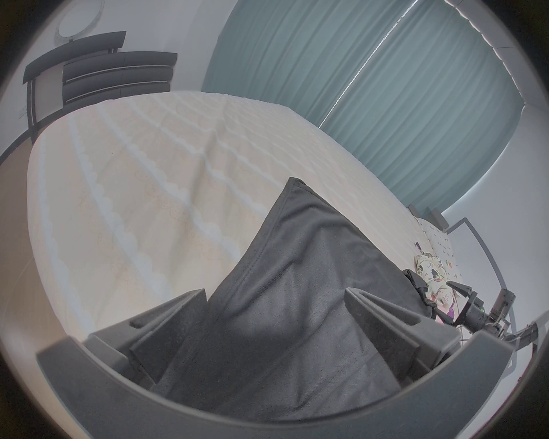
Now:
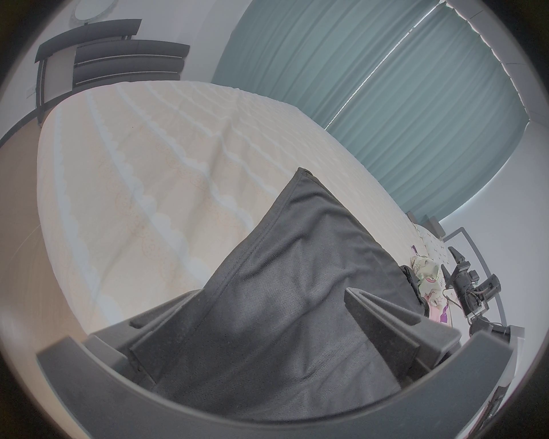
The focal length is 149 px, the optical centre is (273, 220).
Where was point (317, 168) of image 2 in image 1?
[311, 173]
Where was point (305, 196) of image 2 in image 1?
[297, 211]
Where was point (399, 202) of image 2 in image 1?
[399, 196]
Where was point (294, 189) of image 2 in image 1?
[284, 204]
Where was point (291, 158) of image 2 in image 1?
[282, 166]
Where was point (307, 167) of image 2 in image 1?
[300, 176]
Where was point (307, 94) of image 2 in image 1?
[299, 93]
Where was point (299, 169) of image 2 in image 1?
[290, 179]
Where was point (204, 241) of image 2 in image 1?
[188, 279]
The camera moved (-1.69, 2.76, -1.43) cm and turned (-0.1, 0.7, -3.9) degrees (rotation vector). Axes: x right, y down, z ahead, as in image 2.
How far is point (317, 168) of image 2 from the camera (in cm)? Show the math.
In image 1: (311, 173)
Lens distortion: small
Corrected for the turn = (311, 173) rotated by (0.1, -0.7, 3.9) degrees = (312, 175)
Disparity in y = 175 - 168 = 7 px, too small to triangulate
Depth ≈ 38.5 cm
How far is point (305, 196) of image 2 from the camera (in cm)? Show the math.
In image 1: (297, 211)
Lens distortion: small
Corrected for the turn = (297, 211) rotated by (0.1, -0.7, 3.9) degrees = (296, 212)
Disparity in y = 212 - 196 = 16 px
Pixels from centre = 212 - 220 = -8 px
Depth = (focal length × move down - pixels from centre × move ahead) / disparity = (149 × 2.76 - (-8) × (-1.43)) / 16 = (411.24 - 11.44) / 16 = 399.8 / 16 = 25.0 cm
